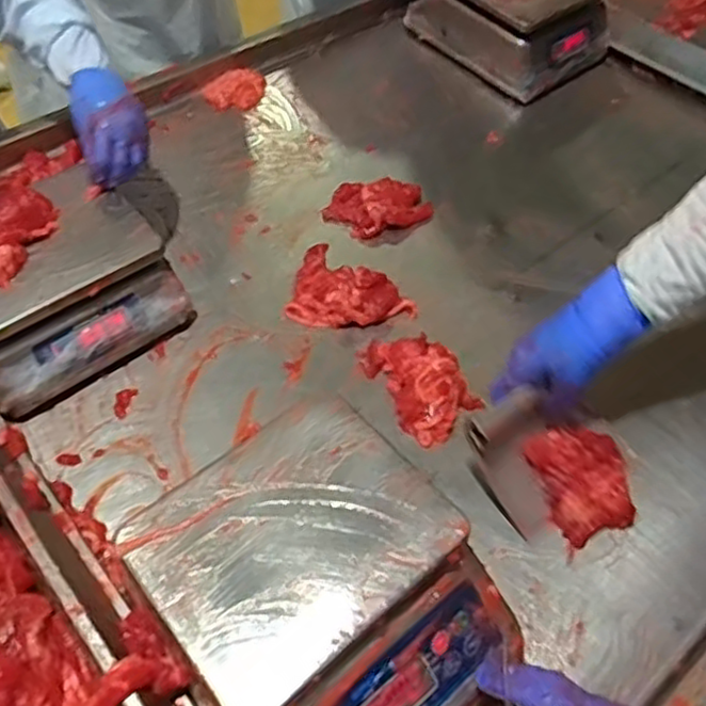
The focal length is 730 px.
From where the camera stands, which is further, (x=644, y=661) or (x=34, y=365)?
(x=34, y=365)

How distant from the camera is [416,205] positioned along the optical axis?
3.239 feet

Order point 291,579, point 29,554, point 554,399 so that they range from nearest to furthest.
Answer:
point 291,579 < point 29,554 < point 554,399

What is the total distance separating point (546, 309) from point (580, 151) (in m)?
0.326

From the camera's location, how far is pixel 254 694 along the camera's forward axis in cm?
51.4

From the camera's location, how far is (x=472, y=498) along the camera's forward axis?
2.426 ft

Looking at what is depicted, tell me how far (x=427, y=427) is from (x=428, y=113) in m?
0.559

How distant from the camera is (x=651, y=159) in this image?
105.8 cm

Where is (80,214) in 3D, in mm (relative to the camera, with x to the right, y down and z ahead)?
(-307, -156, 808)

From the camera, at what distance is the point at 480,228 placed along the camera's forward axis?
95.7 centimetres

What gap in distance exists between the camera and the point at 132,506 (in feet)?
2.403

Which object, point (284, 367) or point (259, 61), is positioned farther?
point (259, 61)

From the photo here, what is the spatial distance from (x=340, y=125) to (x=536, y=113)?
1.014 feet

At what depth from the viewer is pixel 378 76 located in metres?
1.168

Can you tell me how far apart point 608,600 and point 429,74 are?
2.771 ft

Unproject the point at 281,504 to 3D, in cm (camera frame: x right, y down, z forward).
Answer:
(-5.8, 12.1, 59.5)

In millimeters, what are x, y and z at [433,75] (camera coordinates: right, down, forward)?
(132, -456, 1159)

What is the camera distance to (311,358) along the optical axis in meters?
0.839

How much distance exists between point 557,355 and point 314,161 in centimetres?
52.4

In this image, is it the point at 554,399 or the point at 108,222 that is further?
the point at 108,222

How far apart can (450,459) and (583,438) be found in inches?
5.31

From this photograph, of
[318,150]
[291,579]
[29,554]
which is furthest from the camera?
[318,150]

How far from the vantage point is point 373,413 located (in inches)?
31.92
